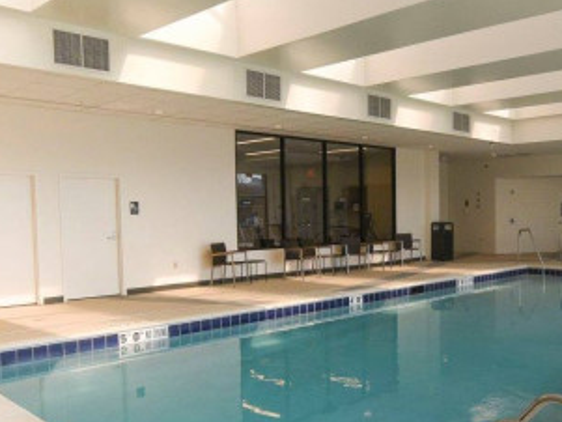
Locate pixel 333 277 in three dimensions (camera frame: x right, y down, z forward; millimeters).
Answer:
(1010, 1193, 10739)

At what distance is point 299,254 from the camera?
11052 mm

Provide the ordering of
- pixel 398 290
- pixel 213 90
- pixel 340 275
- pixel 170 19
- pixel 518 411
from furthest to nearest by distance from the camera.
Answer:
pixel 340 275 > pixel 398 290 > pixel 213 90 > pixel 170 19 > pixel 518 411

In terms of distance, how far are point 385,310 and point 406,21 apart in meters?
4.27

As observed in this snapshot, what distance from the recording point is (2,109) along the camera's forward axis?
8548 mm

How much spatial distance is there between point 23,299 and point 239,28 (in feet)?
14.9

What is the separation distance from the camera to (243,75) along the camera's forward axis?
25.5 feet

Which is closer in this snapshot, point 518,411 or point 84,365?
point 518,411

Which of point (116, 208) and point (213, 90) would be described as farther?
point (116, 208)

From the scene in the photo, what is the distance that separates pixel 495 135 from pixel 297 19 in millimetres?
6591

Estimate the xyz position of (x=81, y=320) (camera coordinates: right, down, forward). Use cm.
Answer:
(-212, 126, 741)

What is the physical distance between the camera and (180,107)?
27.6ft

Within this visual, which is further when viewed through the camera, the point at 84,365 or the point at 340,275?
the point at 340,275

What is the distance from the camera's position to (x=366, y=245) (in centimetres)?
1196

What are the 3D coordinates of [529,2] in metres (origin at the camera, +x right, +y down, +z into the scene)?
(2.14, -1.77, 4.99)

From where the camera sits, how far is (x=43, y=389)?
5426mm

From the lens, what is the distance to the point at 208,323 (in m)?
7.45

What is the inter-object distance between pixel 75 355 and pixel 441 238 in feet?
28.8

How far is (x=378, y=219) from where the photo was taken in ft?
41.8

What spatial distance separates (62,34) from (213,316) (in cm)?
330

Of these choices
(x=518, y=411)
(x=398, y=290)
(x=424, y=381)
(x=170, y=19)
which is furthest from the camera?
(x=398, y=290)

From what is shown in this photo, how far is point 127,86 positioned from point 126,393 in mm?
3409

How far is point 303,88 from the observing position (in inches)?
333
